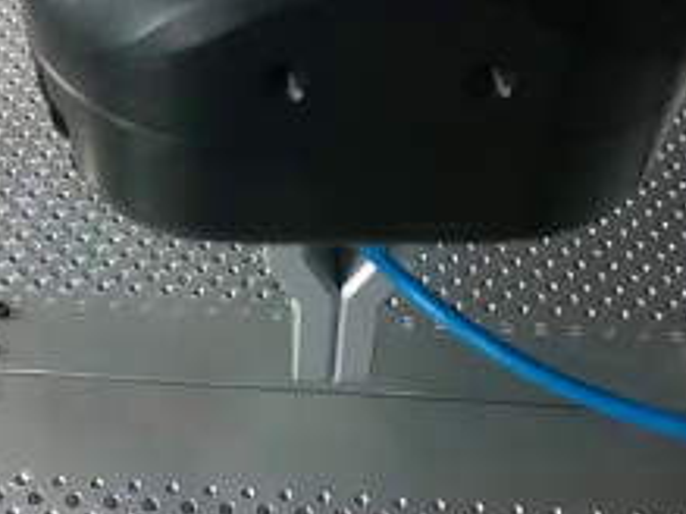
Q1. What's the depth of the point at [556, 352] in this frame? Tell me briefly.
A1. Relative to the camera, the point at [556, 352] sits at a depth of 57.3 cm.

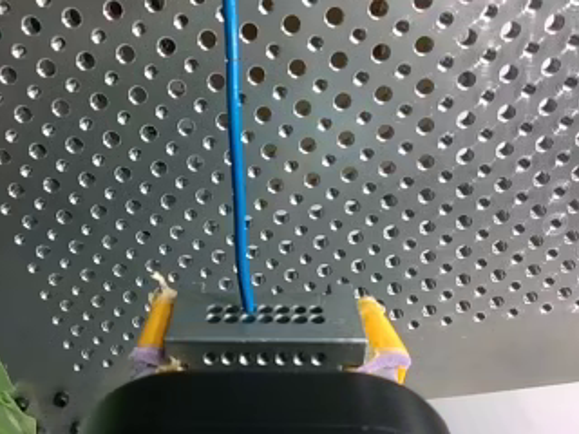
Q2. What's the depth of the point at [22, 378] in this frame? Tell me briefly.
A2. Relative to the camera, the point at [22, 378] sits at a depth of 35.9 cm.

